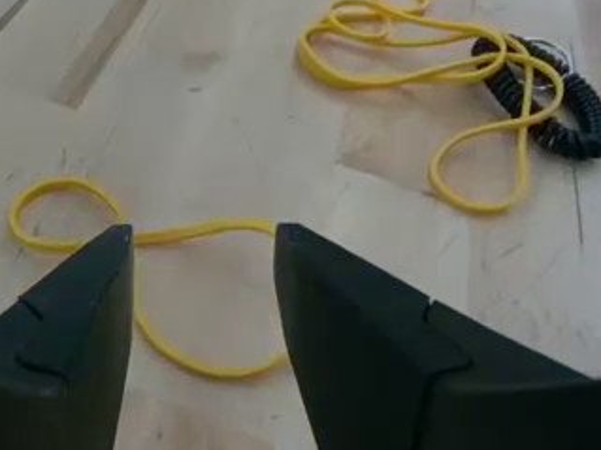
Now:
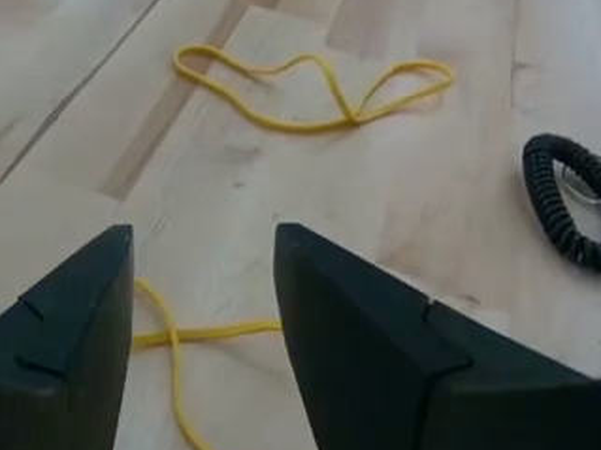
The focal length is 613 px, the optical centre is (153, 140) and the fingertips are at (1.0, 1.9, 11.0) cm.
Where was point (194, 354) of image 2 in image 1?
[152, 258]
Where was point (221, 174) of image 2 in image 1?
[177, 79]
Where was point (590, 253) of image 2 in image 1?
[550, 149]
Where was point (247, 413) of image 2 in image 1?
[208, 310]
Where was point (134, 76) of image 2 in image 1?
out of view
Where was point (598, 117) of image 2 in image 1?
[557, 18]
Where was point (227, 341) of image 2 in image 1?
[186, 242]
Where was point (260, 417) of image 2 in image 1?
[221, 313]
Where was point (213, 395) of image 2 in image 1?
[173, 297]
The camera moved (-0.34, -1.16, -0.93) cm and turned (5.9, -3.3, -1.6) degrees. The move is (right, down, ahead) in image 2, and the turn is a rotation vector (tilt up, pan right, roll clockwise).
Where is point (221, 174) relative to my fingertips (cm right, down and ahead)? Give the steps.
Same point in image 1: (177, 79)
Lens distortion: small
Corrected for the turn = (177, 79) rotated by (-5.9, 3.3, 1.6) degrees = (213, 143)
Disparity in y = 143 - 174 = -31 px
Pixels from centre = 143 - 140 = 3 px
Depth = (focal length * move down - pixels from centre * move ahead) / disparity = (613 * (-1.16) - 3 * (-0.93)) / (-31) = (-711.08 - (-2.79)) / (-31) = -708.29 / (-31) = 22.8 cm
Right of the camera = (x - centre x) * depth / focal length = (221 - 153) * 22.8 / 613 = 2.5 cm
Down from the camera = (y - centre y) * depth / focal length = (174 - 140) * 22.8 / 613 = 1.3 cm
Offset = (right, down, depth) - fingertips = (2.5, 1.3, 22.8) - (1.0, 1.9, 11.0) = (1.5, -0.6, 11.8) cm
Between the fingers? no
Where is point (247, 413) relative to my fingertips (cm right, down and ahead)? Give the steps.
Same point in image 1: (208, 310)
Lens distortion: small
Corrected for the turn = (208, 310) rotated by (-5.9, 3.3, 1.6) degrees = (241, 384)
Disparity in y = 384 - 413 = -29 px
Pixels from centre = 384 - 140 = 244 px
Depth = (focal length * move down - pixels from centre * move ahead) / disparity = (613 * (-1.16) - 244 * (-0.93)) / (-29) = (-711.08 - (-226.92)) / (-29) = -484.16 / (-29) = 16.7 cm
Right of the camera = (x - centre x) * depth / focal length = (247 - 153) * 16.7 / 613 = 2.6 cm
Down from the camera = (y - centre y) * depth / focal length = (413 - 140) * 16.7 / 613 = 7.4 cm
Offset = (right, down, depth) - fingertips = (2.6, 7.4, 16.7) - (1.0, 1.9, 11.0) = (1.6, 5.5, 5.7) cm
Between the fingers? no
